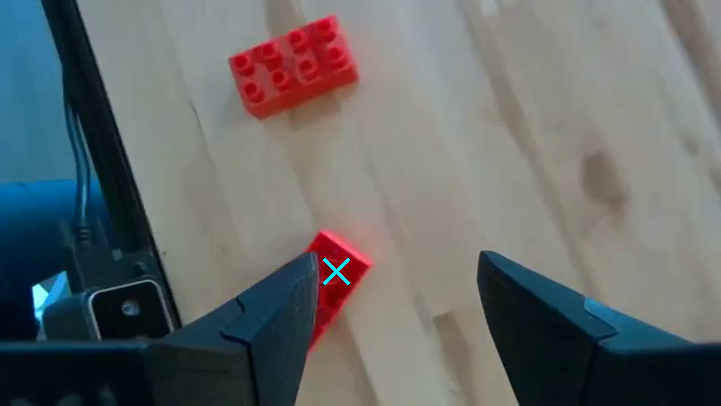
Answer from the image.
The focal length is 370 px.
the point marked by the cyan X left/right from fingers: left by 27 millimetres
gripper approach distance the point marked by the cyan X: 66 millimetres
